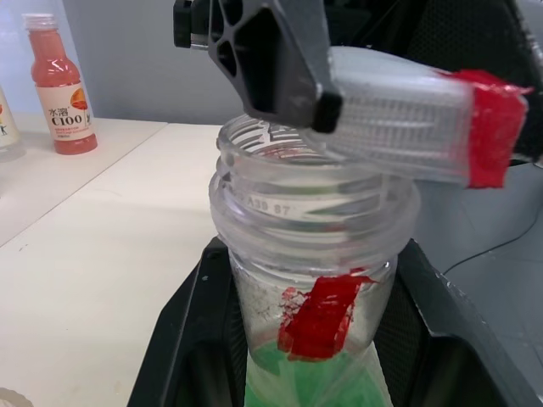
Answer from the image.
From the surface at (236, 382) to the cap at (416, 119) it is 55 mm.
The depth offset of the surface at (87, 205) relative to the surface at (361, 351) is 333 mm.
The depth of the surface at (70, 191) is 428 mm.
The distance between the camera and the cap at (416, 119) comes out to 53 mm.
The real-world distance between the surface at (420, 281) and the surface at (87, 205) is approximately 420 mm.
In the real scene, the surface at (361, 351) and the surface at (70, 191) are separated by 456 mm, point to point.
